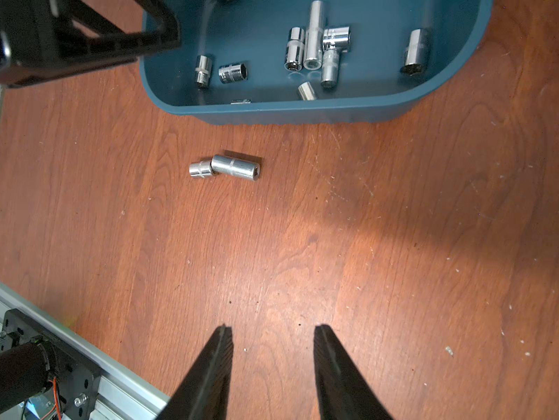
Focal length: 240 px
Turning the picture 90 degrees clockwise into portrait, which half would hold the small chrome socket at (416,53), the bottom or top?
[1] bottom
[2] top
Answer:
1
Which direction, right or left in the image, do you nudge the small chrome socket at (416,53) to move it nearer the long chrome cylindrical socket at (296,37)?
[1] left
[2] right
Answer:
1
